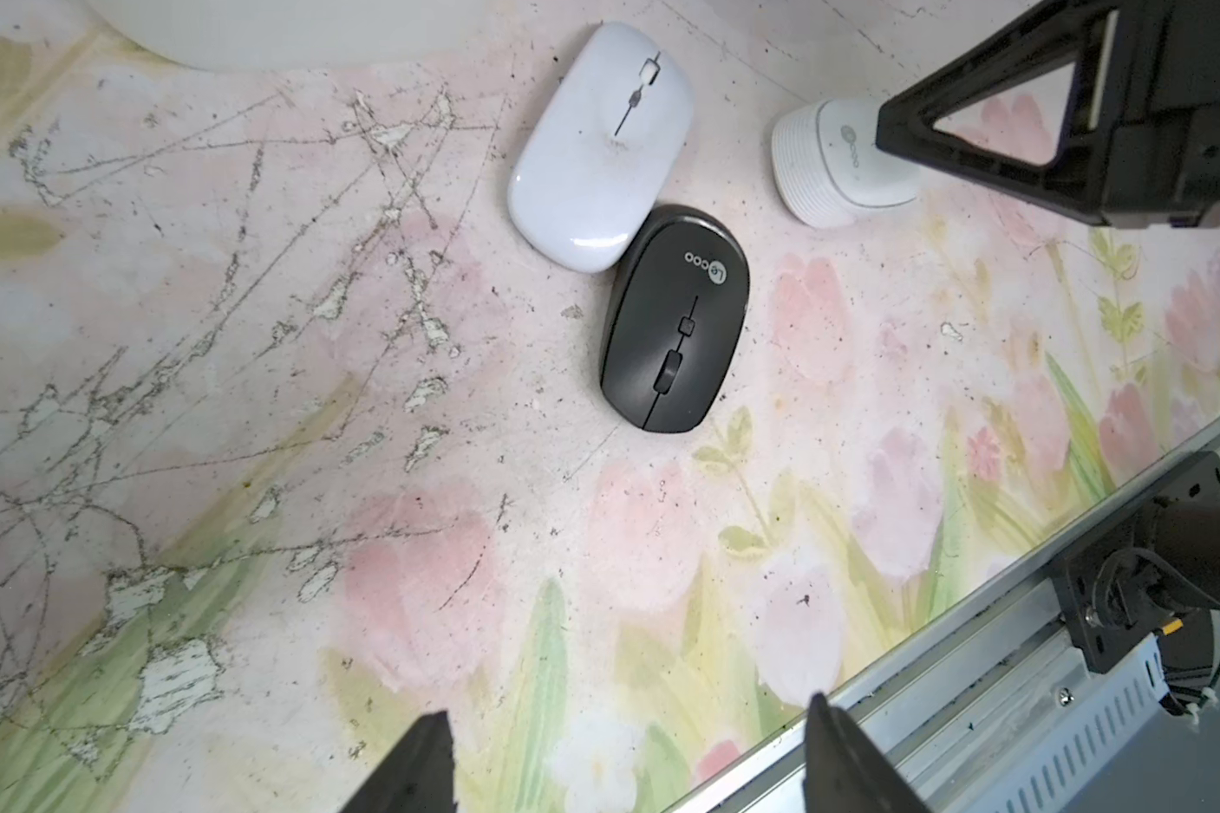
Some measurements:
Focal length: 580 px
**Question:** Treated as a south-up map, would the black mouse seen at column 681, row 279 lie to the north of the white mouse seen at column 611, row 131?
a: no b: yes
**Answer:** b: yes

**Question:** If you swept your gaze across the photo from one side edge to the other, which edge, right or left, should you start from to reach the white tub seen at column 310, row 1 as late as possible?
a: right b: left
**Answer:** a: right

